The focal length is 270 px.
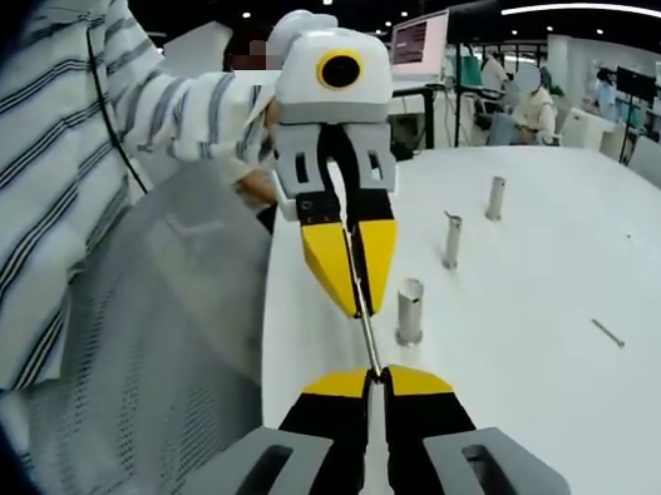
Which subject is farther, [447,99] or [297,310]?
[447,99]

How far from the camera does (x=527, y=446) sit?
0.367 ft

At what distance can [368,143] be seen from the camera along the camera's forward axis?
6.49 inches

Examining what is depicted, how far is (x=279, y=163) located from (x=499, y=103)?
327.8 centimetres

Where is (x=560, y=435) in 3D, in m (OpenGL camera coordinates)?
(0.167, -0.147, -0.105)

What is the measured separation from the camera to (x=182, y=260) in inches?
10.21

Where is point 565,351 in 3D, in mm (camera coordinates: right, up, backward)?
(211, -98, -160)

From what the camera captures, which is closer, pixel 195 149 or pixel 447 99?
pixel 195 149

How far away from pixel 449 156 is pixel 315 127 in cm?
53.5

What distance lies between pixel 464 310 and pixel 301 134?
214 millimetres

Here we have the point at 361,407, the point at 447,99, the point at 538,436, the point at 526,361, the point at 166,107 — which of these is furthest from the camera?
the point at 447,99

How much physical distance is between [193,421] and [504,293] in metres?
0.33

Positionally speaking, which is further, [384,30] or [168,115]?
[384,30]

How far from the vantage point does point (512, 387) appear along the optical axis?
156 millimetres

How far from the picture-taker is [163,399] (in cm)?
16.3

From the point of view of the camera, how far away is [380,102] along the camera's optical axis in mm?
153

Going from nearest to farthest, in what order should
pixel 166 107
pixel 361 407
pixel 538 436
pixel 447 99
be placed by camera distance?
pixel 361 407
pixel 538 436
pixel 166 107
pixel 447 99

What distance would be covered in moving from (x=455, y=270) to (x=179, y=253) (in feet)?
1.01

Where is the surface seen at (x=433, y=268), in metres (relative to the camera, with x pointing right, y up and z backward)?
(0.116, -0.024, -0.287)

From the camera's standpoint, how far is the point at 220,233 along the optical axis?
32.6 cm

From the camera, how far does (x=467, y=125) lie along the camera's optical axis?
1.84 meters

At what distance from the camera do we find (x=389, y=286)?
0.914ft

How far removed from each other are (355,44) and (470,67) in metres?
1.93
